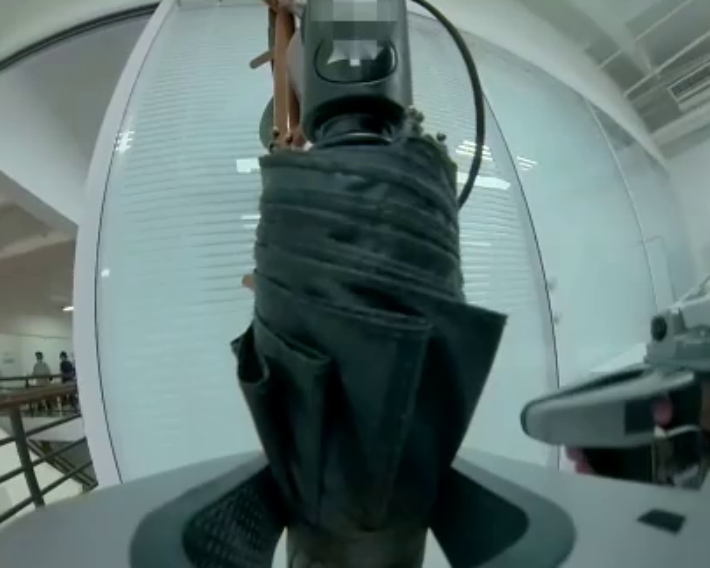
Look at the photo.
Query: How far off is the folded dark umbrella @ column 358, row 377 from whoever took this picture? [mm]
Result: 61 mm
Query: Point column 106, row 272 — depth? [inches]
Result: 15.4 in
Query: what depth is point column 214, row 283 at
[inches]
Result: 17.7 in
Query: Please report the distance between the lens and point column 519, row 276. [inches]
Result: 25.0 in
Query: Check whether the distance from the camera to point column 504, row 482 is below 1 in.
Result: no
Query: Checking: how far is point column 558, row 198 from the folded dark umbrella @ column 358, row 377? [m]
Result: 1.027 m
